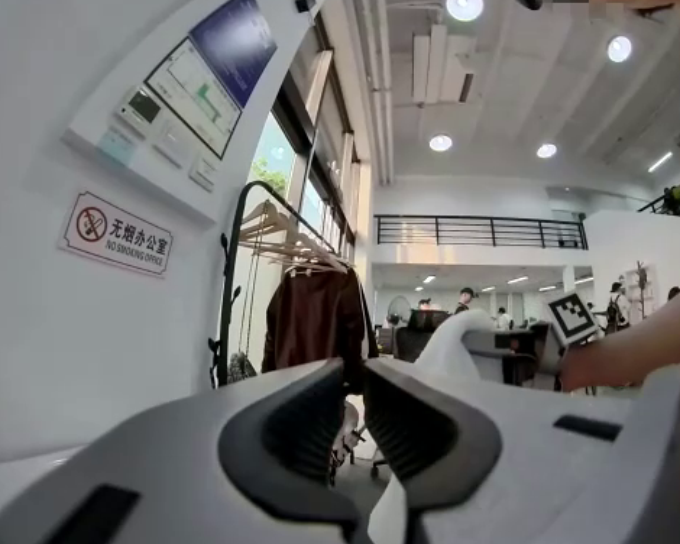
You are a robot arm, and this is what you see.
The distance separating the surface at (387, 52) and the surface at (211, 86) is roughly 3.6 m.
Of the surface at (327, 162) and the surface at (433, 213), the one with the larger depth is the surface at (433, 213).
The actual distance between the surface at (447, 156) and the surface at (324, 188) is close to 4.5 m.
